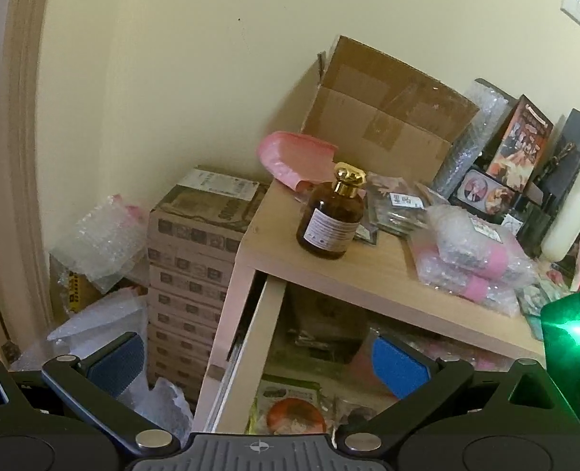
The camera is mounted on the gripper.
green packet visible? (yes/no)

Yes.

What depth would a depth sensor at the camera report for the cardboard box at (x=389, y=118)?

43.0 centimetres.

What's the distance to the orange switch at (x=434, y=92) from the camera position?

Not found.

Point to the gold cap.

(x=350, y=175)

